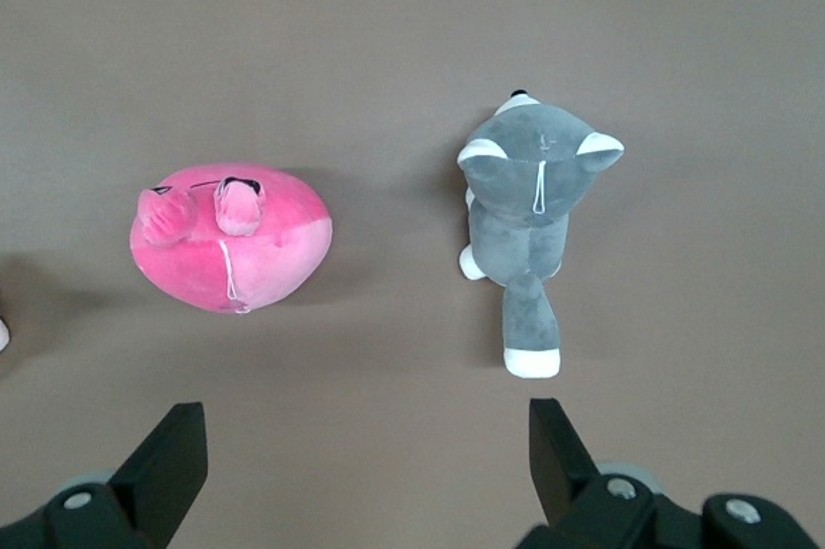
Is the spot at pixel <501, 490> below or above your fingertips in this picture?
Below.
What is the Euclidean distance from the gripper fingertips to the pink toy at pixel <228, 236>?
Approximately 33.5 cm.
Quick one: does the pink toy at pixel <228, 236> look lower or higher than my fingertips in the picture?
Higher.
